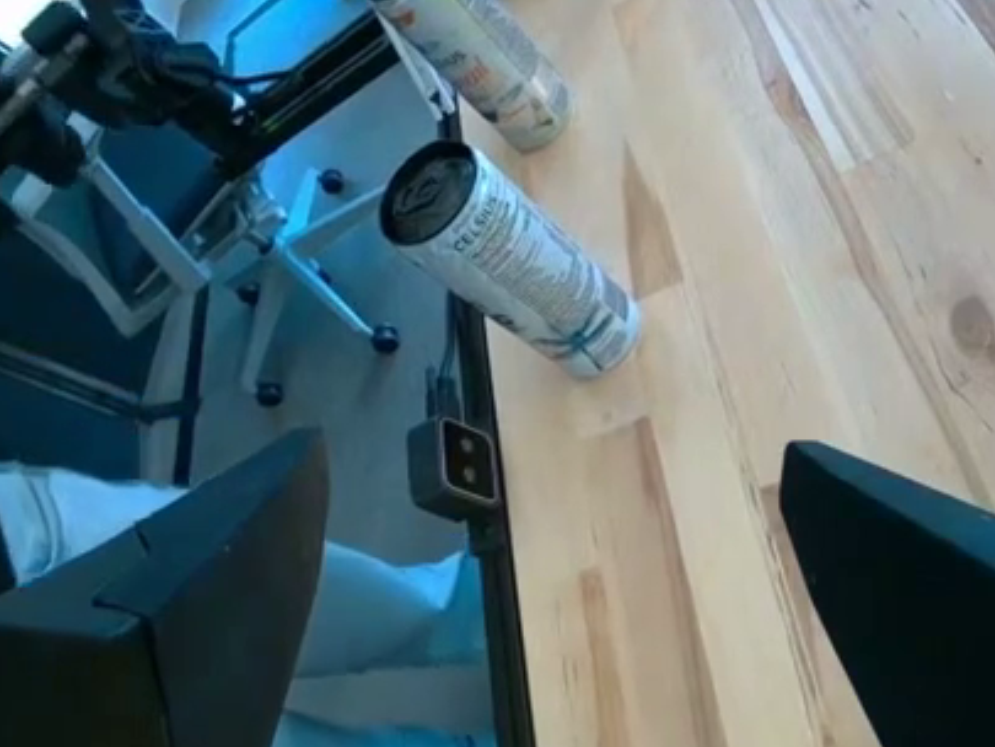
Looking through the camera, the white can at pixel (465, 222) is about 344 mm away.
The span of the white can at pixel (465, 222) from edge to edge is 54 mm.
